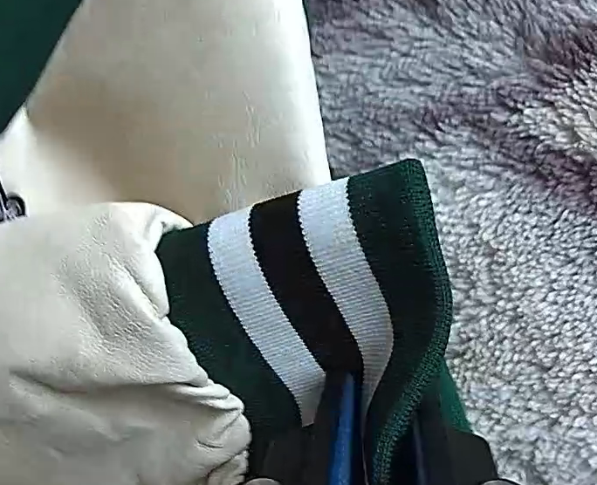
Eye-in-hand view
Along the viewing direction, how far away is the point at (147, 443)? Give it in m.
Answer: 0.12 m
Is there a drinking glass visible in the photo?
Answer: No
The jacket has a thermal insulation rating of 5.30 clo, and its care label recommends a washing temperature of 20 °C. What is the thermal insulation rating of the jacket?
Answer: The thermal insulation rating of the jacket is 5.30 clo.
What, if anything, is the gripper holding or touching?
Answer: The ribbed end of a sleeve
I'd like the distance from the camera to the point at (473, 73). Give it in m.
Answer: 0.17 m
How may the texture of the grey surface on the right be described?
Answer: Fluffy, with a thick pile
